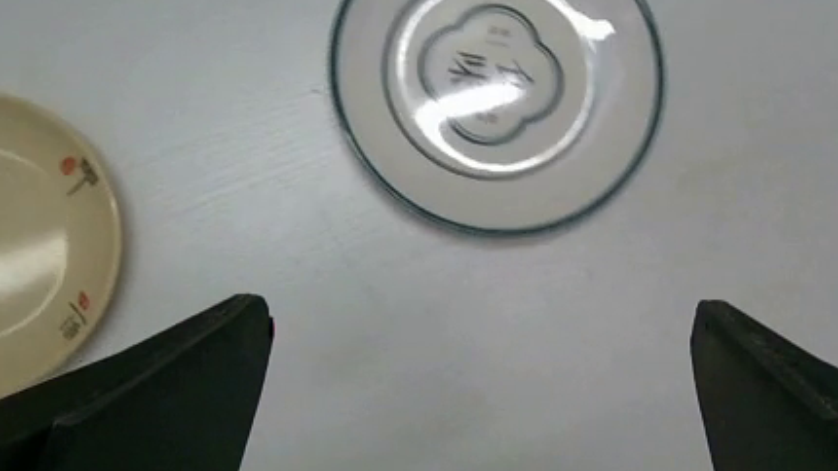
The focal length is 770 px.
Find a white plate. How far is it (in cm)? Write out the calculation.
Pixel: (499, 80)
Edge pixels: (332, 70), (661, 70)
Size in the image = 661 - 332 = 329 px
True size ~ 18.4 cm
Distance from the camera = focal length * true size / size in the image = 770 * 18.4 / 329 = 43.1 cm
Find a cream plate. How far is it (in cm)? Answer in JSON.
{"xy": [4, 201], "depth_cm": 37.7}
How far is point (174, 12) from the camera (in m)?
0.400
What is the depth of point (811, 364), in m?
0.105
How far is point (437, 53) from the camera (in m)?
0.419
